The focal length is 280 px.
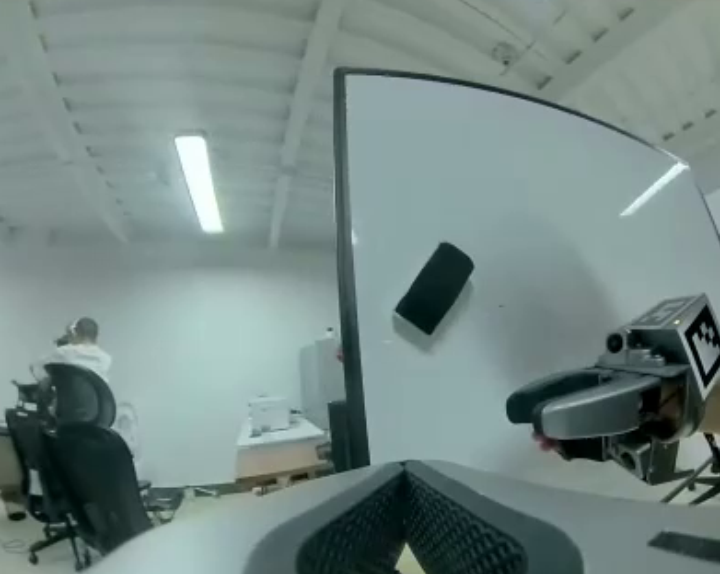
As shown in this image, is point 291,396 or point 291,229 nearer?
point 291,396

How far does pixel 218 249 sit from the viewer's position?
3.201m

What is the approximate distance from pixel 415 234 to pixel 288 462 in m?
1.494

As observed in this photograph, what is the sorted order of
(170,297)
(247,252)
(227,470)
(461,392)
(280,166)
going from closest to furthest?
(461,392)
(280,166)
(227,470)
(170,297)
(247,252)

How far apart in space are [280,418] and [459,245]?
7.096 feet

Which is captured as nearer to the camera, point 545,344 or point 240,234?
point 545,344

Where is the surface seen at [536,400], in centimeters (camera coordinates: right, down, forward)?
(14.6, 9.3, 19.0)

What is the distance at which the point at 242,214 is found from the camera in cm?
298.3

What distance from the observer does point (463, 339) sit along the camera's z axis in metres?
0.322

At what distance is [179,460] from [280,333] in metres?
1.735

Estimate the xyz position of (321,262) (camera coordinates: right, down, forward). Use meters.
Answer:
(-0.494, -0.319, 3.586)

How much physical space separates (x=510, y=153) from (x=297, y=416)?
2666 mm

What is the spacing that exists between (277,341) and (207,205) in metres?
1.606

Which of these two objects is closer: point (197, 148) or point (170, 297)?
point (197, 148)

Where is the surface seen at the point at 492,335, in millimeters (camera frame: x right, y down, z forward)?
(168, 61, 324)

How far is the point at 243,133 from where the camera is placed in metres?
2.005

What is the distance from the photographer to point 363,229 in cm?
36.2

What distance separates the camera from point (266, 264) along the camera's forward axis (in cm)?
333.5

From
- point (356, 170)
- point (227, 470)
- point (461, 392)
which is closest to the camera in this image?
point (461, 392)

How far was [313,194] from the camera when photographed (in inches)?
110.43

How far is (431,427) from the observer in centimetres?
28.7

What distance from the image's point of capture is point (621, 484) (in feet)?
0.843

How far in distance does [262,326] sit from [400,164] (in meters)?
2.979
